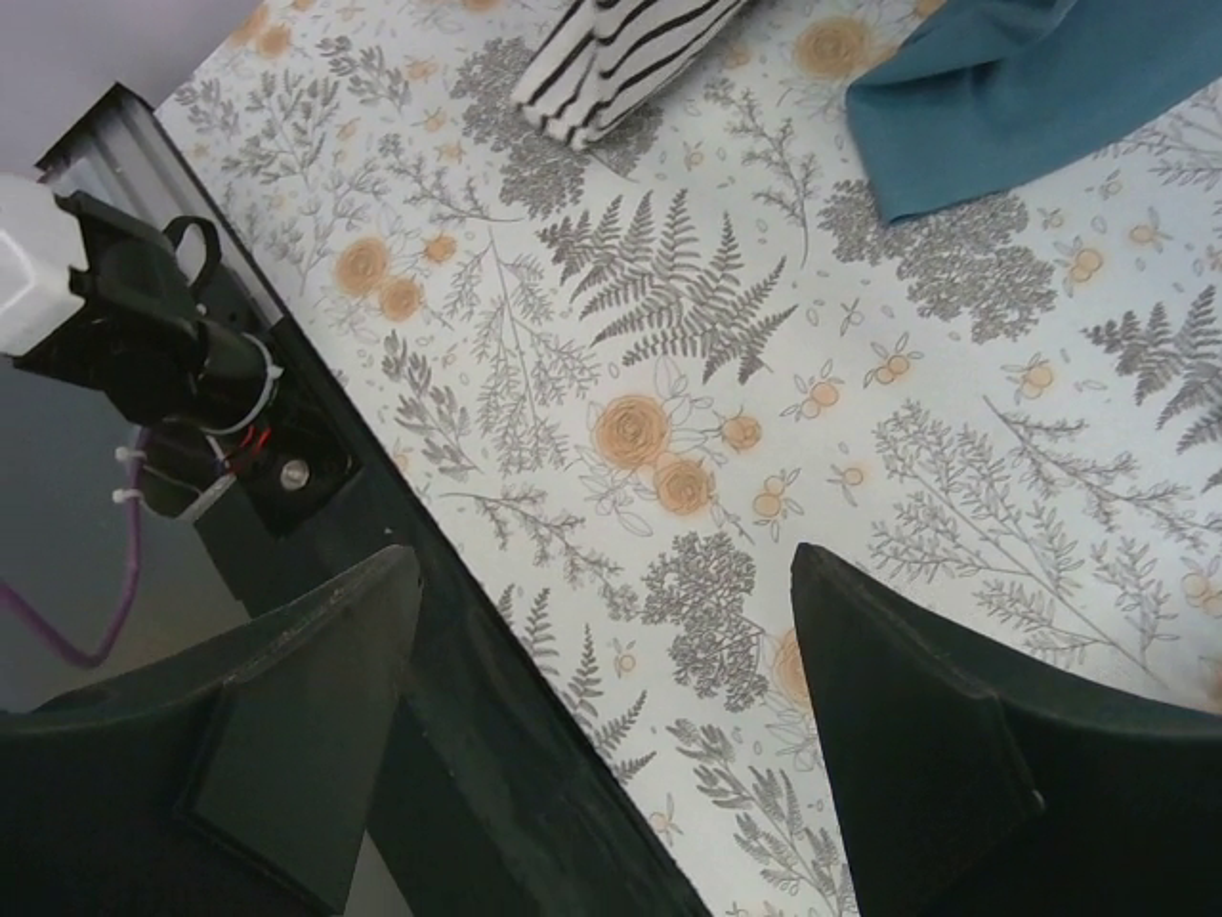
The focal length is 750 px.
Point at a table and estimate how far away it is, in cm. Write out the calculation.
Position in the image: (602, 709)
Endpoints: (689, 73), (689, 875)
Apparent span = 875 - 73 = 802 px
Actual span ≈ 42.2 cm
Depth = focal length × actual span / apparent span = 750 × 42.2 / 802 = 39.5 cm
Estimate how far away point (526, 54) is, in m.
0.47
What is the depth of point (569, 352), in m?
0.41
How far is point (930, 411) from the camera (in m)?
0.35
